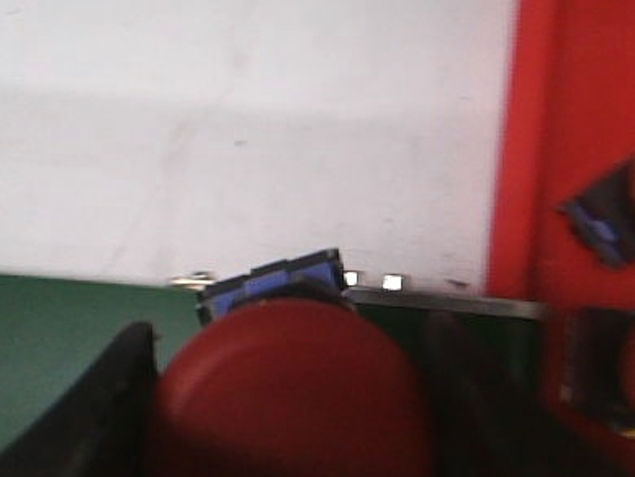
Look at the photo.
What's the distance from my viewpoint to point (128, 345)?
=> 0.106 m
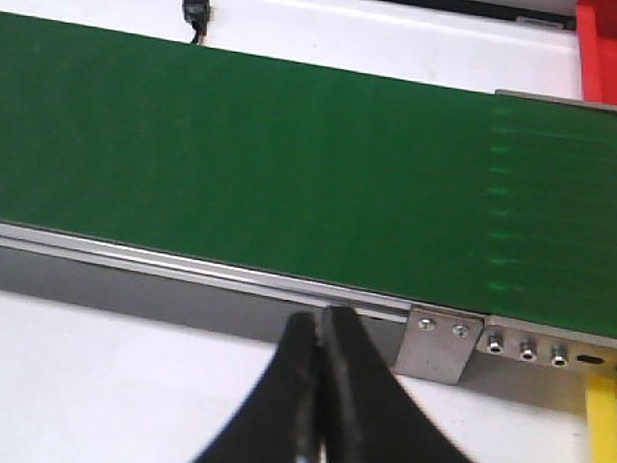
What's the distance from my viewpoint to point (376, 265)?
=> 0.309 m
